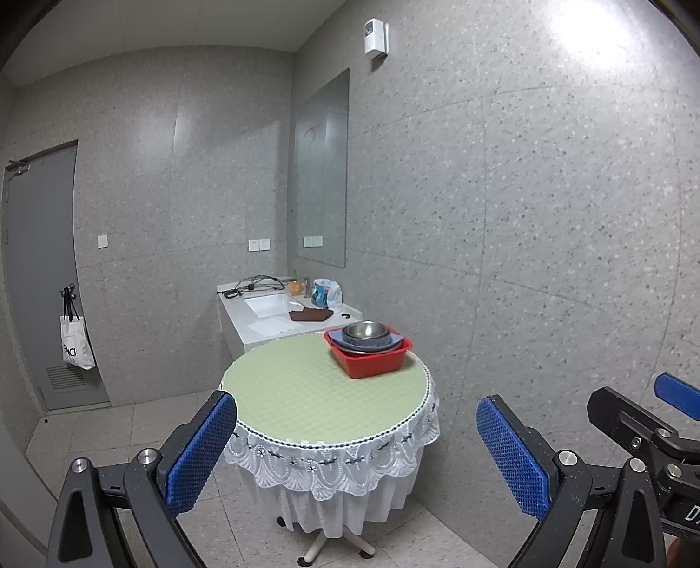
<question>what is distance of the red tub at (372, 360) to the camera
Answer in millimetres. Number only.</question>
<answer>744</answer>
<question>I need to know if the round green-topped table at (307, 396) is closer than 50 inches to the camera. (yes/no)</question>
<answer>yes</answer>
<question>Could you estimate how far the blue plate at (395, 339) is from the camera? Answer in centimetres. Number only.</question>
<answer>81.6</answer>
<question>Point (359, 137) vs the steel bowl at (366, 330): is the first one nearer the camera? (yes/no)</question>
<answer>no</answer>
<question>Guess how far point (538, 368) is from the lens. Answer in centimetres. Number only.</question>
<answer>66.7</answer>
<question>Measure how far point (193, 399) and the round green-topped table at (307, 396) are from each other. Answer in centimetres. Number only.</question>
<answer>184.9</answer>
